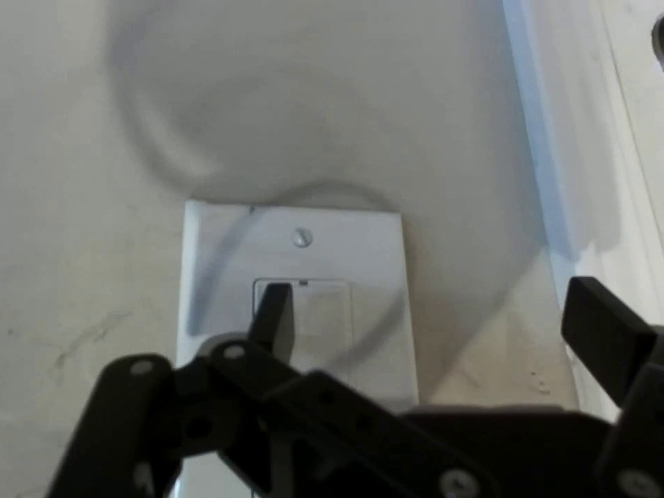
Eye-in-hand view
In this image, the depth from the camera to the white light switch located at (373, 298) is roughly 177 millimetres.
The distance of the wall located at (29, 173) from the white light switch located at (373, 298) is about 120 millimetres.
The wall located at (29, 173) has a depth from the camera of 165 millimetres.
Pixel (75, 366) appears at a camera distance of 152 millimetres.
